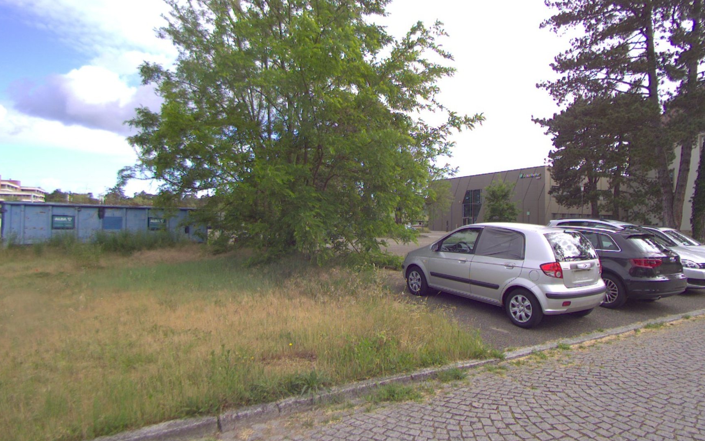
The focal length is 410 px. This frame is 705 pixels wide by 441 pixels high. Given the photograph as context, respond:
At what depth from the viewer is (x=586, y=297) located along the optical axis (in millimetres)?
5918

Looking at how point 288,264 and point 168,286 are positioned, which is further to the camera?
point 288,264

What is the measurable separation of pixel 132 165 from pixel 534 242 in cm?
1132

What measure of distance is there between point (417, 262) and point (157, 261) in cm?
648

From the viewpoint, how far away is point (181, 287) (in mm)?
8143

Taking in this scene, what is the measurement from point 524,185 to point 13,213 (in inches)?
2453

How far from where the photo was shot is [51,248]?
540 inches

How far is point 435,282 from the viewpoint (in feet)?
25.2

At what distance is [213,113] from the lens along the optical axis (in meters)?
11.0

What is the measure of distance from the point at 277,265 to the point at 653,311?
291 inches

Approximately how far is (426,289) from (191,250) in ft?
24.0

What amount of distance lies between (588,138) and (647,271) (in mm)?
22109

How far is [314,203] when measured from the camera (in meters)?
8.44

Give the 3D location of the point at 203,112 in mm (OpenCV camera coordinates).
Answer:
(-4109, -2879, 11423)

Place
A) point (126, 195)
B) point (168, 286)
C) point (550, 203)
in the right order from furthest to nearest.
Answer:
point (550, 203) > point (126, 195) > point (168, 286)

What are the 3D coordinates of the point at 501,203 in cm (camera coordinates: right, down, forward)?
(1873, -200, 5025)

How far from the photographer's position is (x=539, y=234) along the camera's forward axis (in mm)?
5939

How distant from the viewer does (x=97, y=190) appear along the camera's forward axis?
16423 millimetres

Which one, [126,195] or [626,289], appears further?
[126,195]

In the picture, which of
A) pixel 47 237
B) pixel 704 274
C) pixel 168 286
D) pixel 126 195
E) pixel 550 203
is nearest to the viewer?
pixel 168 286

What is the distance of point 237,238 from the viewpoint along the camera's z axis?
12.4 m

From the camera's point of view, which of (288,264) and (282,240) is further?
(282,240)

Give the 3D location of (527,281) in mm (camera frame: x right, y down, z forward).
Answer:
(2569, 854, 5848)
